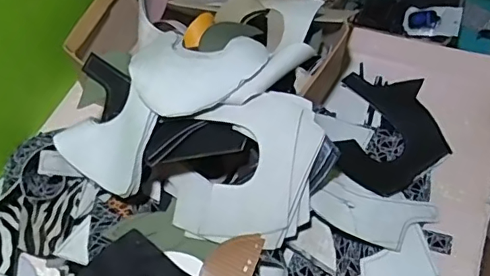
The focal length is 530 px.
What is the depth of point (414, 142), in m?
0.681
